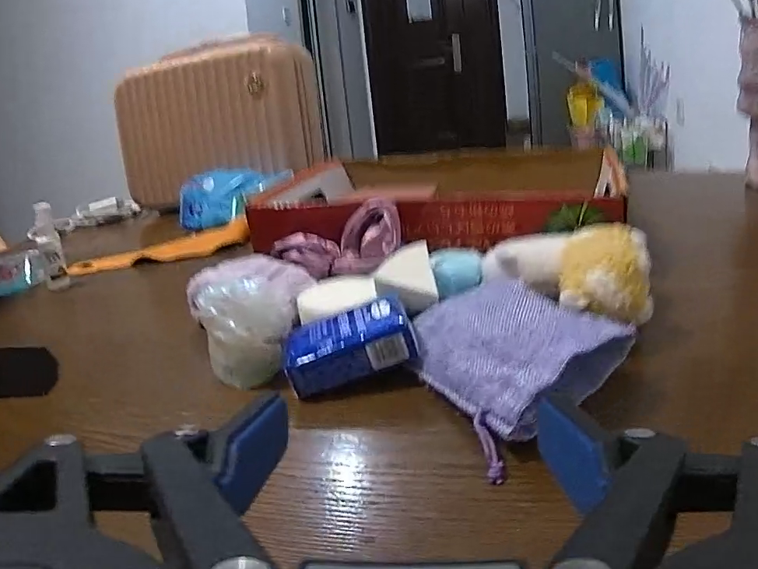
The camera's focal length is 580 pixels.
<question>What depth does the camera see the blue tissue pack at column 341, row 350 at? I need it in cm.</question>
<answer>The depth is 31.5 centimetres.</answer>
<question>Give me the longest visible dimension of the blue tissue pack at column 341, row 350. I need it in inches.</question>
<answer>Maybe 2.9 inches.</answer>
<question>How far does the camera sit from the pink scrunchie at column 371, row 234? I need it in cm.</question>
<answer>Approximately 43.5 centimetres.</answer>
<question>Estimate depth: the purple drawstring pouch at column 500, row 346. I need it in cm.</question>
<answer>Depth: 28.9 centimetres.</answer>
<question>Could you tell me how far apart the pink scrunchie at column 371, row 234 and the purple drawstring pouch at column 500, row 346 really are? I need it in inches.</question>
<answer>Around 6.9 inches.</answer>
